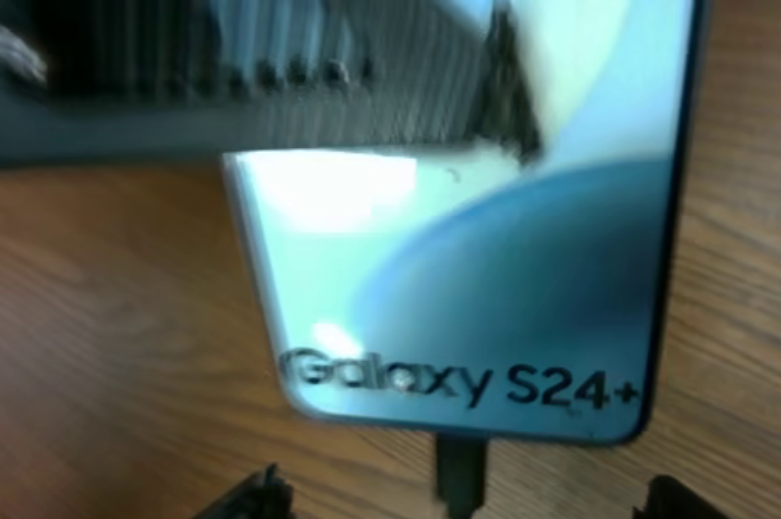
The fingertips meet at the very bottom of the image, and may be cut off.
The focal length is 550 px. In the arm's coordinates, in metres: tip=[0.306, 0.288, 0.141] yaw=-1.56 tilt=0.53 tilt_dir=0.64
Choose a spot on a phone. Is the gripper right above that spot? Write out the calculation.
Phone: pixel (463, 268)
Spot straight below the gripper: (589, 382)
Error right in the picture ≈ -0.003 m
Error up in the picture ≈ 0.040 m
Picture right, in the arm's axes = (cos(yaw), sin(yaw)) = (cos(-1.56), sin(-1.56)) = (0.011, -1.000)
Picture up, in the arm's axes = (-sin(yaw), cos(yaw)) = (1.000, 0.011)
Move = error right * picture right + error up * picture up = -0.003 * (0.011, -1.000) + 0.040 * (1.000, 0.011) = (0.040, 0.003) m
New position = tip + move = (0.306, 0.288) + (0.040, 0.003) = (0.346, 0.291) m
Length of the move = sqrt(0.040^2 + 0.003^2) = 0.040 m
Lined up (within 0.02 m)? 0.040 >= 0.02, so no
